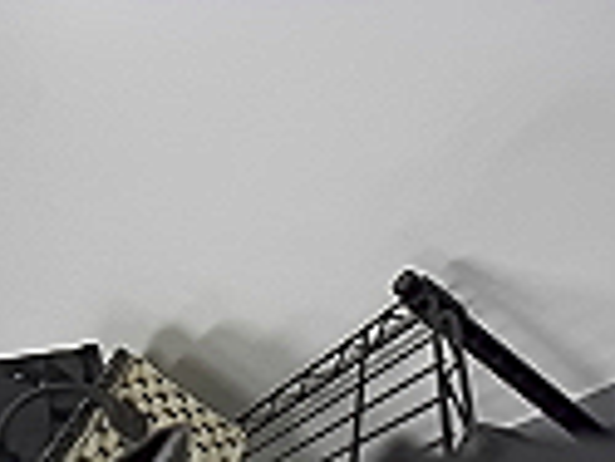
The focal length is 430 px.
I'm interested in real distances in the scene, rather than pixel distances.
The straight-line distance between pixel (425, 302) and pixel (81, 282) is 41.6 centimetres.
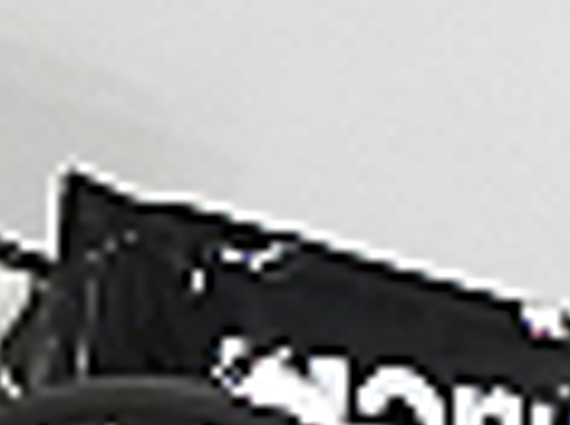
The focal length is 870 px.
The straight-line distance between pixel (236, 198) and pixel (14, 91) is 17.3 centimetres.
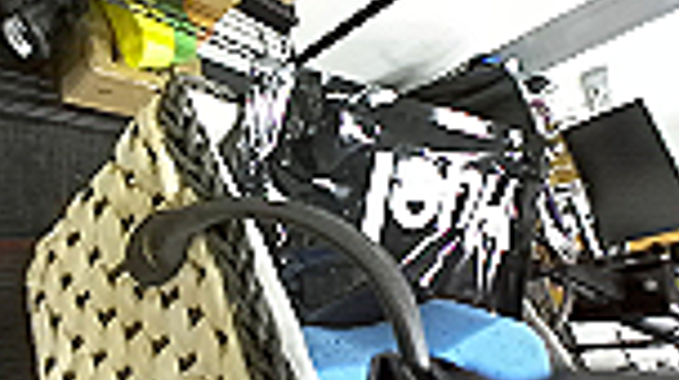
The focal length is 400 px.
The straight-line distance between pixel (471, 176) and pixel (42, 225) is 93.5 centimetres.
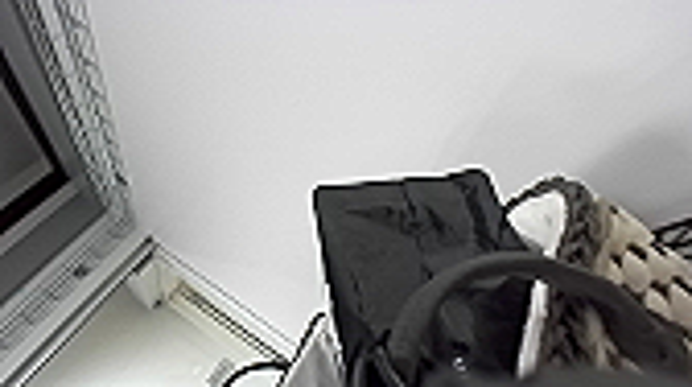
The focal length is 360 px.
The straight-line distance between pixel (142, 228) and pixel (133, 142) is 67.3 centimetres.
